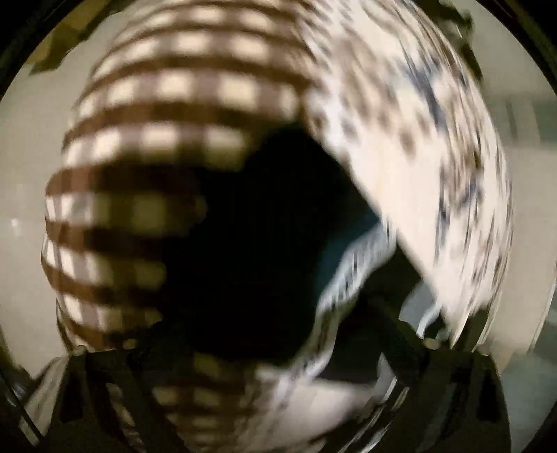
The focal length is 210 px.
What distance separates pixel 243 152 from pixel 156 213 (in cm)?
4.5

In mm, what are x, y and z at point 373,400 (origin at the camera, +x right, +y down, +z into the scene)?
(110, 200, 190)

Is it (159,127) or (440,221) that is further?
(440,221)

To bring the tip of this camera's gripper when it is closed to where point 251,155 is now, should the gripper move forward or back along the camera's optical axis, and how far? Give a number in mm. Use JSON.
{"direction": "back", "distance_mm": 43}

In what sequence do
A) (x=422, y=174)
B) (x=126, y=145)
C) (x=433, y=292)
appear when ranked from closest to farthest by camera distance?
(x=126, y=145)
(x=422, y=174)
(x=433, y=292)

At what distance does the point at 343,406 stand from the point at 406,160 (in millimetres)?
235

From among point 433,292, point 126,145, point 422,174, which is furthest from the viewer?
point 433,292

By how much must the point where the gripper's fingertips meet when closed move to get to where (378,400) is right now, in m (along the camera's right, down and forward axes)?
(0.121, 0.175, 0.065)

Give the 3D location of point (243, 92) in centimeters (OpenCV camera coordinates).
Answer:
(-1.8, -6.4, 7.8)

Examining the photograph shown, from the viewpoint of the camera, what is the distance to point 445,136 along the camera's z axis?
150mm

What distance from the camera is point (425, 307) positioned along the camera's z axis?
176 millimetres

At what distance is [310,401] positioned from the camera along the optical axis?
0.467 ft

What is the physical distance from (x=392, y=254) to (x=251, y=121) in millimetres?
119

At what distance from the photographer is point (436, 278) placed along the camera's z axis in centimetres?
17.4

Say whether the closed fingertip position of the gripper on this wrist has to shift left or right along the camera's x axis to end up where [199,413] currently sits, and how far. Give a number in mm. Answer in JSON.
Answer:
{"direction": "left", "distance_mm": 60}

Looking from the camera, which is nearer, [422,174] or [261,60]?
[261,60]

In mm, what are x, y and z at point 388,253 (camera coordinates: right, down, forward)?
(69, 11, 130)

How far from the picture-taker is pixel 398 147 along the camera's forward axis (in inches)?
4.72

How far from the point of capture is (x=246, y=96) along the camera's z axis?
7.9cm

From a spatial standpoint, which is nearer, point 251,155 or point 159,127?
point 159,127

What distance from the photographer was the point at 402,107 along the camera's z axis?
118mm

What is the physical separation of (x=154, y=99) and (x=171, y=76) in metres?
0.013

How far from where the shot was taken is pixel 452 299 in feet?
0.712

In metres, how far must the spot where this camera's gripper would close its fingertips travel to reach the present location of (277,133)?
0.092

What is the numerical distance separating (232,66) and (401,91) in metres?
0.124

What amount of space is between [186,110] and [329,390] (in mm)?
214

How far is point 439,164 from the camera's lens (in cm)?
14.7
